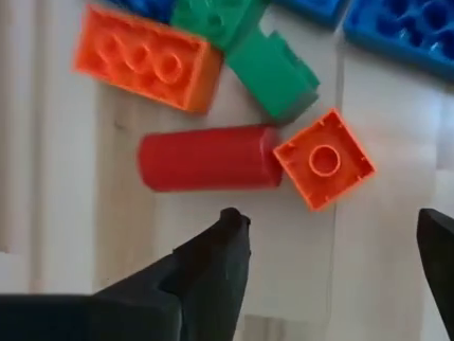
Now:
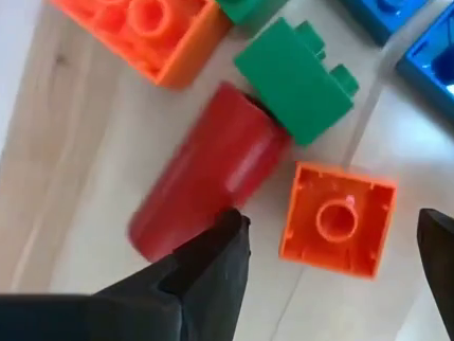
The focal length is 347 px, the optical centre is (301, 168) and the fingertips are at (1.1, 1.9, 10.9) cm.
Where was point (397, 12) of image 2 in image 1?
[328, 1]
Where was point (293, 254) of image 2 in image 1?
[320, 202]
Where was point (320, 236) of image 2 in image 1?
[324, 177]
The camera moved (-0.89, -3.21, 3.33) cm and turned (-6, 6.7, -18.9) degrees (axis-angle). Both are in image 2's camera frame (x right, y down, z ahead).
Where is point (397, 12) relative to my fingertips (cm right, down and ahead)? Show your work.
Same point in image 1: (328, 1)
Lens distortion: small
With the camera's turn undone = (328, 1) rotated by (6, -6.7, 18.9) degrees = (350, -31)
Shift in x = 350 - 397 = -47 px
Pixels from centre = 350 - 301 = 49 px
Depth = (focal length × move right - pixels from centre × move ahead) / shift = (347 × (-0.89) - 49 × 3.33) / (-47) = (-308.83 - 163.17) / (-47) = -472 / (-47) = 10.0 cm
Right of the camera = (x - centre x) × depth / focal length = (397 - 301) × 10.0 / 347 = 2.8 cm
Down from the camera = (y - centre y) × depth / focal length = (12 - 168) × 10.0 / 347 = -4.5 cm
Offset = (right, down, depth) - fingertips = (2.8, -4.5, 10.0) - (1.1, 1.9, 10.9) = (1.7, -6.4, -0.9) cm
Would closing now pinch that exact spot? no
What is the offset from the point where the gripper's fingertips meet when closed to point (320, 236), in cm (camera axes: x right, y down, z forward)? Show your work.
Same point in image 1: (324, 177)
Lens distortion: small
With the camera's turn undone = (324, 177) rotated by (6, -6.7, 18.9) degrees = (286, 142)
Shift in y = 142 - 236 = -94 px
Pixels from centre = 142 - 168 = -26 px
Depth = (focal length × move down - pixels from centre × move ahead) / shift = (347 × (-3.21) - (-26) × 3.33) / (-94) = (-1113.87 - (-86.58)) / (-94) = -1027.29 / (-94) = 10.9 cm
Right of the camera = (x - centre x) × depth / focal length = (320 - 301) × 10.9 / 347 = 0.6 cm
Down from the camera = (y - centre y) × depth / focal length = (236 - 168) × 10.9 / 347 = 2.1 cm
Offset = (right, down, depth) - fingertips = (0.6, 2.1, 10.9) - (1.1, 1.9, 10.9) = (-0.5, 0.2, 0.0) cm
Would closing now pinch that exact spot? yes
